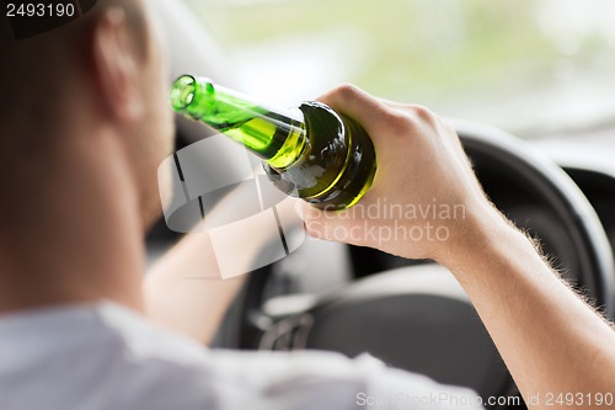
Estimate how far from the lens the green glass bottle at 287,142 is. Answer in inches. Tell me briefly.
Somewhere near 29.9 inches.
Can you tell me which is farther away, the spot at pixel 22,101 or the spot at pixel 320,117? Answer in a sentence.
The spot at pixel 320,117 is further away.
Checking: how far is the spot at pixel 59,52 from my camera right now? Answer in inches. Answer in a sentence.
It's roughly 26.3 inches from the lens.
